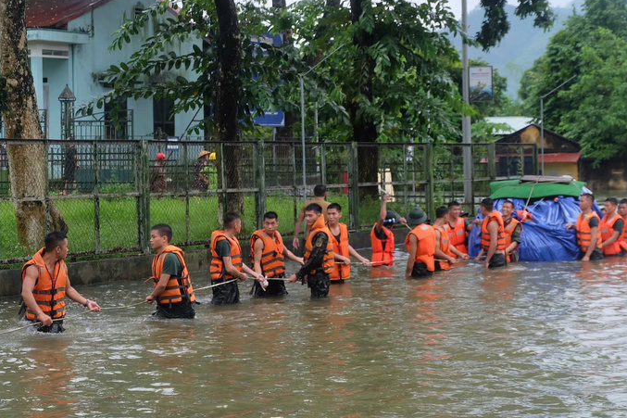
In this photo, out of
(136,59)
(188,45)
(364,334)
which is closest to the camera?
(364,334)

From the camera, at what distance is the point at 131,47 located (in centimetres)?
3852

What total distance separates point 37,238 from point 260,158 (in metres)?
5.44

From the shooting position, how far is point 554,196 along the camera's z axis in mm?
21599

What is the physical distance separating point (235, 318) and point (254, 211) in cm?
840

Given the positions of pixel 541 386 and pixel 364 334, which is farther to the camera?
pixel 364 334

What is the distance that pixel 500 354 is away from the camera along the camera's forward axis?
1028 centimetres

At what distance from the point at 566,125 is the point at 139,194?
52435 millimetres

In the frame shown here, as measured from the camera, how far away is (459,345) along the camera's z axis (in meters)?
10.9

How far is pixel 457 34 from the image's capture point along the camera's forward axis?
29.2 meters

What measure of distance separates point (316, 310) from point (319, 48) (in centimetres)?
1532

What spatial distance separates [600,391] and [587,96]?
59.7 m

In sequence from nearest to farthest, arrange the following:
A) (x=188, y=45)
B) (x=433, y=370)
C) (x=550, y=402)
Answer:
1. (x=550, y=402)
2. (x=433, y=370)
3. (x=188, y=45)

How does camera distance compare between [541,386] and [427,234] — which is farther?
[427,234]

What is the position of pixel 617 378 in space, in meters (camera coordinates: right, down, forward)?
(2.62, 1.46, 8.99)

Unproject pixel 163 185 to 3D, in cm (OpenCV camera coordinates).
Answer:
(-275, -42, 1908)

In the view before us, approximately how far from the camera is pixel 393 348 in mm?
10801

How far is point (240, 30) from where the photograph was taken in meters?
23.3

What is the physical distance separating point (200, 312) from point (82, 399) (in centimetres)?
528

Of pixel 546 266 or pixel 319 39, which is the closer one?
pixel 546 266

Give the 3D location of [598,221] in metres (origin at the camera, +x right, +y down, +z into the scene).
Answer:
(5.46, 0.25, 19.97)

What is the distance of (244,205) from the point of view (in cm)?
2159

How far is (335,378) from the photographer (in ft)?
30.4
